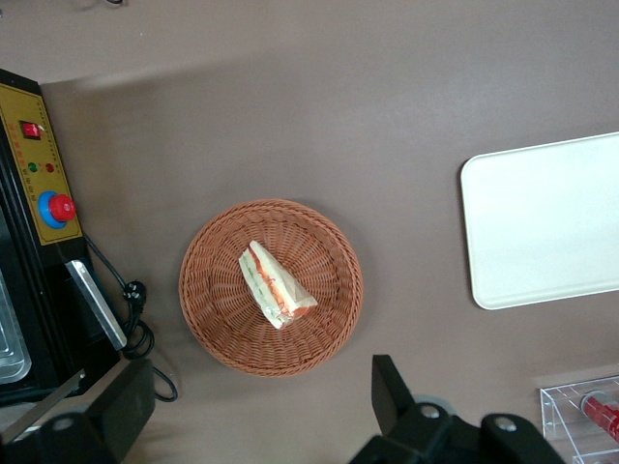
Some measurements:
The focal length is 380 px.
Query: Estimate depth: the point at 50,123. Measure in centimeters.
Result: about 61.0 centimeters
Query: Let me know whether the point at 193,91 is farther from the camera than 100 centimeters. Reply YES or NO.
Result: NO
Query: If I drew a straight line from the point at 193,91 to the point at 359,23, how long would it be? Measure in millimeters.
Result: about 284 millimeters
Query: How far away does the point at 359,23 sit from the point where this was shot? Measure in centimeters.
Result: about 58.7 centimeters
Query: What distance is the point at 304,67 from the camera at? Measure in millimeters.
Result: about 597 millimeters
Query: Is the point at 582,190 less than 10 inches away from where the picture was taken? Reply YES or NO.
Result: NO
